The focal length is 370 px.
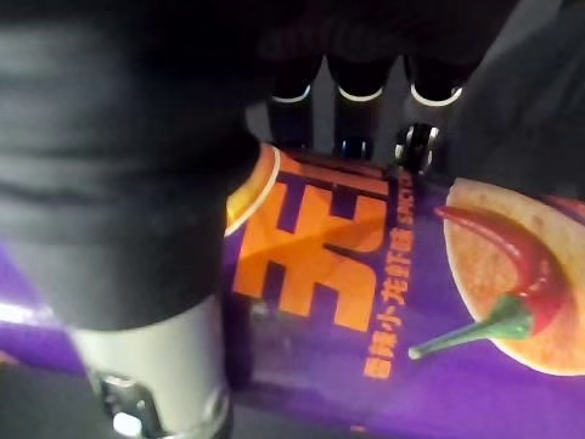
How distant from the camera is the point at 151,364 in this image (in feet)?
0.211

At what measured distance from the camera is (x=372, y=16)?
66 mm

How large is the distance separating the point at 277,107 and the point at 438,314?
85 mm

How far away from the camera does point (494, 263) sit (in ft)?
0.290

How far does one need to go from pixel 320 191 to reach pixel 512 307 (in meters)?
0.053

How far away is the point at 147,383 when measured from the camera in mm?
66

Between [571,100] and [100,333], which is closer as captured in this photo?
[100,333]

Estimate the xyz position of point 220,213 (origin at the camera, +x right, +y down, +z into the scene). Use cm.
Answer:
(-1.2, -0.1, 6.1)

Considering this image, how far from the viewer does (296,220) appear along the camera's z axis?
9.0 centimetres

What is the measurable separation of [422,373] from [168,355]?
56 millimetres

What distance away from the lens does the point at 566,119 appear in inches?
8.21

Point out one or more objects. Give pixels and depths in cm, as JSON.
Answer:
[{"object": "chips can", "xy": [494, 311], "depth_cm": 8.4}]

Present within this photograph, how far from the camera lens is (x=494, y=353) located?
0.267 feet

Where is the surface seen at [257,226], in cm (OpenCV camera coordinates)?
(-0.8, 0.2, 8.9)

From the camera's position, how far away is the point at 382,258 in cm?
8.8

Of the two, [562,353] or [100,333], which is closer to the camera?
[100,333]

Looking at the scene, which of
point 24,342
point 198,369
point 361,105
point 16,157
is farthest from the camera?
point 361,105

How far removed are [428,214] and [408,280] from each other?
0.76 inches
